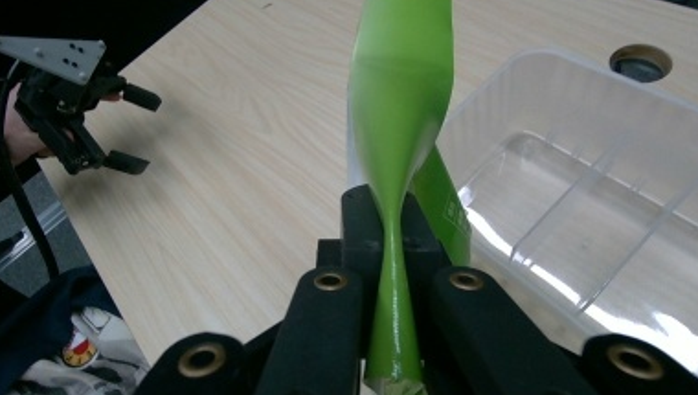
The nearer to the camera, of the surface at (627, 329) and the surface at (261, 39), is the surface at (627, 329).
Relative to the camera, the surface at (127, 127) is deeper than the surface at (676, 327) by twenty-four centimetres.
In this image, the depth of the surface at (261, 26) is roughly fifty-five centimetres.
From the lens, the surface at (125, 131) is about fifty-two centimetres away.
